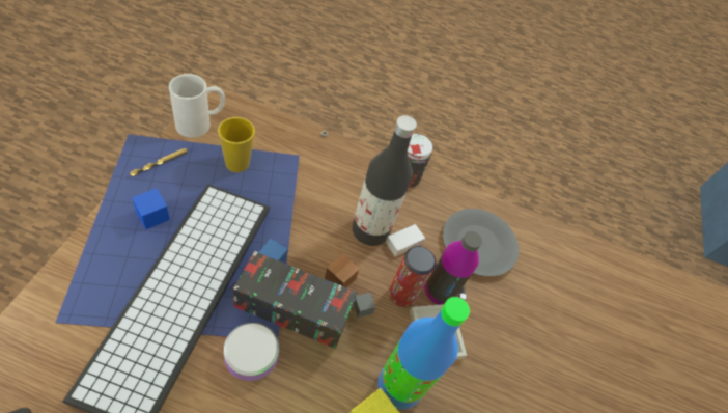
Estimate the distance between the camera and the block at pixel (404, 240). In inches, please. Digits only.
=> 39.7
The keyboard at pixel (168, 312): less than 70 in from camera? Return a boolean.
=> true
In this photo, does point (170, 339) lie less than 20 in from the point the shot was taken from? Return a boolean.
=> false
How far into the scene is the mug at pixel (195, 108), counting from the camera? In inches, please. Digits only.
=> 40.6
closest to cam between point (637, 395) and point (382, 73)?
=> point (637, 395)
